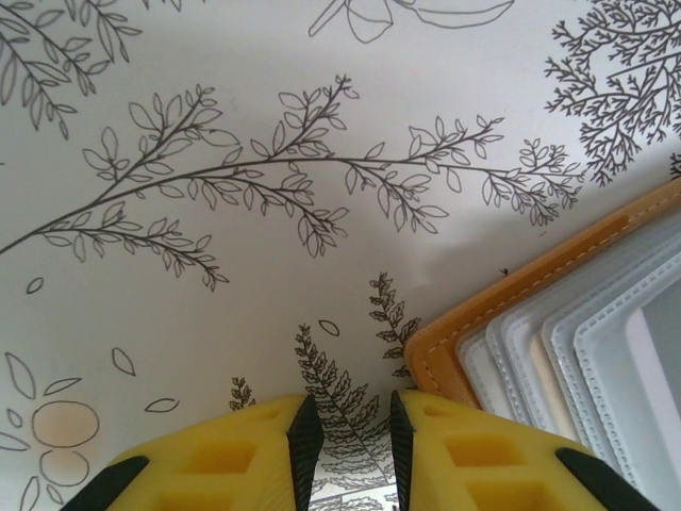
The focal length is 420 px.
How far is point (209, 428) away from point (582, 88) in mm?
100

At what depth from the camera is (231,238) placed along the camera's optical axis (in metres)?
0.08

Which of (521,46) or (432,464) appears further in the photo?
(521,46)

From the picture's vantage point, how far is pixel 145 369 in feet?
0.28

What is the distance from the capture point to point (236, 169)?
0.08 meters

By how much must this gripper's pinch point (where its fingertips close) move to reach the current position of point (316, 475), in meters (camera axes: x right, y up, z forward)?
(-0.008, -0.016, 0.002)

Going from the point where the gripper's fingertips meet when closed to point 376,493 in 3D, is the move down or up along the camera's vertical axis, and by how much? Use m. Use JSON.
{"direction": "down", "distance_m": 0.022}

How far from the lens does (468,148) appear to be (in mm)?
86

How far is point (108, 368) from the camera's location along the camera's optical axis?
8.4 cm

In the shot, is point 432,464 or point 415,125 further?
point 415,125

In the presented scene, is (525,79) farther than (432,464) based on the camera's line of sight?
Yes

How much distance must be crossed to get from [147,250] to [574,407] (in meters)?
0.09

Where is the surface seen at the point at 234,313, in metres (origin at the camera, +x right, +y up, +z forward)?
(-0.023, -0.012, 0.086)

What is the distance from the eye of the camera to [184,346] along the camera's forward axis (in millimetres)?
86

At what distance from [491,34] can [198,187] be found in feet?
0.22

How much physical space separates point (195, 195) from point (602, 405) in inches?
3.37

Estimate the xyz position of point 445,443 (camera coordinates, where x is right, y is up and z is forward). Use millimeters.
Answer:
(16, -30, 66)

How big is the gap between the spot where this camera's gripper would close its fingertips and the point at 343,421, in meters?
0.004

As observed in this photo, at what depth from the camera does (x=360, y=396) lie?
93mm

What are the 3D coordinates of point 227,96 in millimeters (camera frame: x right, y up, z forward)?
(-22, 30, 78)

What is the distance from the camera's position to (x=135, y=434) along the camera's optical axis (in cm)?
8.8

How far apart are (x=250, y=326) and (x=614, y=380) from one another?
0.07 m

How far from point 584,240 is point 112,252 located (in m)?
0.10

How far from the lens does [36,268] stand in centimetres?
7.9

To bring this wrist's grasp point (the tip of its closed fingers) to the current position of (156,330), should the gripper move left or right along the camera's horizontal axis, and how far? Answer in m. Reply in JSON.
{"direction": "left", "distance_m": 0.040}
